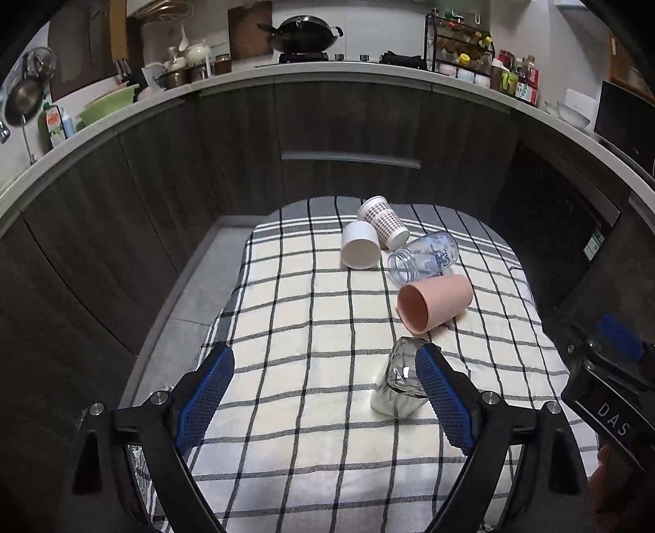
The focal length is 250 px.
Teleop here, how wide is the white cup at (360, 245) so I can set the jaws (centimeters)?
6.3cm.
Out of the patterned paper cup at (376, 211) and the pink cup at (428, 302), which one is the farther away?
The patterned paper cup.
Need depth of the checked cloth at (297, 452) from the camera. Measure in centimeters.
24.1cm.
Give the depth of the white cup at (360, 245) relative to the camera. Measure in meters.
0.405m.
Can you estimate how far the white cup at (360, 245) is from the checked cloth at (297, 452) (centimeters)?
31.8cm.
